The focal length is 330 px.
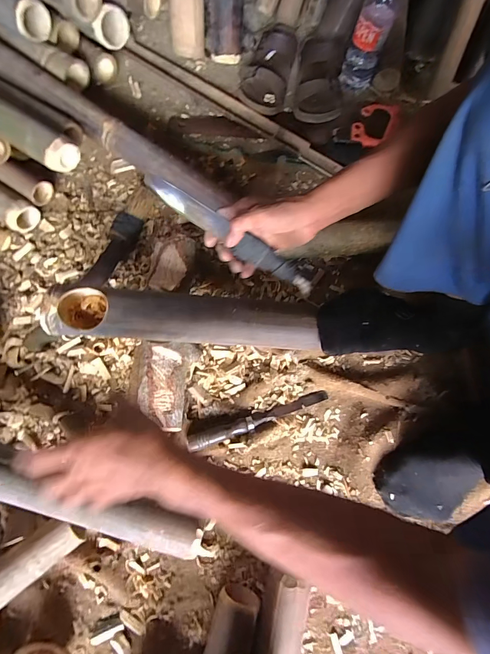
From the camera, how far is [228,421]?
0.551 m

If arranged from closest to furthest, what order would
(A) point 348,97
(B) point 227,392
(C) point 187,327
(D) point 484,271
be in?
1. (D) point 484,271
2. (C) point 187,327
3. (B) point 227,392
4. (A) point 348,97

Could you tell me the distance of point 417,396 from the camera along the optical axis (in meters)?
0.579

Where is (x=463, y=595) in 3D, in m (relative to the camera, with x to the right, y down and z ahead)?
(0.140, 0.171, 0.222)

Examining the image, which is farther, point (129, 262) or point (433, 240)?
point (129, 262)

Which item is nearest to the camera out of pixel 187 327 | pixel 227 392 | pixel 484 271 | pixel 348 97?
pixel 484 271

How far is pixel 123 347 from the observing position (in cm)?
57.7

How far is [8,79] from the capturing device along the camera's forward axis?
0.592 m

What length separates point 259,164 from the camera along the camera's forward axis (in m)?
0.685

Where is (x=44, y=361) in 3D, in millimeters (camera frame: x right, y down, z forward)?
(-332, 56, 558)

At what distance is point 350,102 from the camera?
28.86 inches

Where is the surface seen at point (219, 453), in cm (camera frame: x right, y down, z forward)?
(-4.1, 20.2, 54.7)

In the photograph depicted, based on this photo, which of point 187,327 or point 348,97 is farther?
point 348,97

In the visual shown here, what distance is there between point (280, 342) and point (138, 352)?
244mm

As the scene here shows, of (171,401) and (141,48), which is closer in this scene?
(171,401)

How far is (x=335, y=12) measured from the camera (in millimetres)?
719

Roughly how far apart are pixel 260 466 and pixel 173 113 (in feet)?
2.428

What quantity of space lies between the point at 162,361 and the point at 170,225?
0.283 metres

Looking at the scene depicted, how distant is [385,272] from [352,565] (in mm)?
281

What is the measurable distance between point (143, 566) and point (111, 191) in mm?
653

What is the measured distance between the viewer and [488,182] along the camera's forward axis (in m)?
0.245

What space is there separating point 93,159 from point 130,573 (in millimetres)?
739

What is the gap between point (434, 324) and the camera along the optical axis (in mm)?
469
